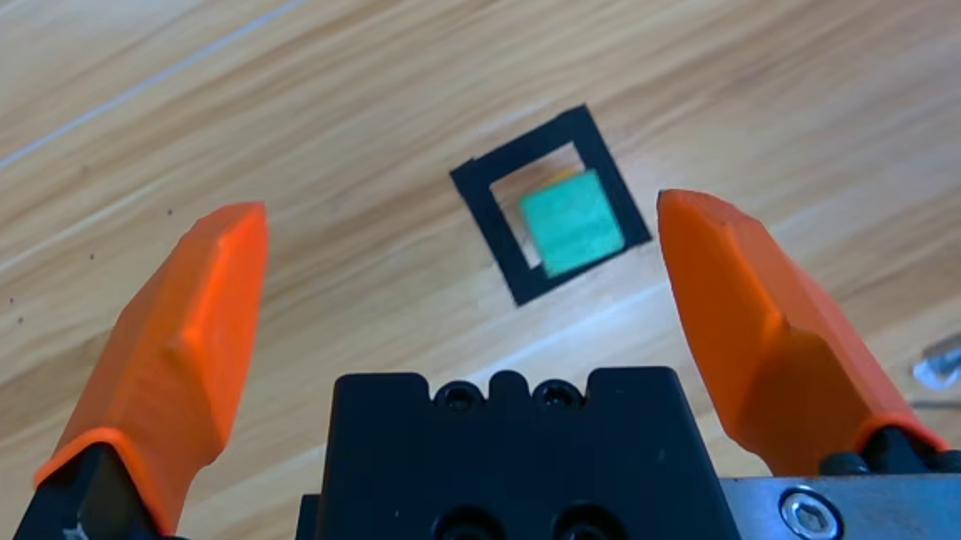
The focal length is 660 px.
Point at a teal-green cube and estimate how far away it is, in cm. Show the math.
Position in the image: (571, 221)
Edges: (532, 240), (611, 207)
Size in pixels = sqrt((611 - 532)^2 + (240 - 207)^2) = 86 px
Actual size ≈ 5.2 cm
Distance = focal length * actual size / size in pixels = 660 * 5.2 / 86 = 39.9 cm
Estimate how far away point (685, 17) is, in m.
0.436
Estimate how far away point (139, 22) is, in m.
0.467
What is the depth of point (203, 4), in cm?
46.3
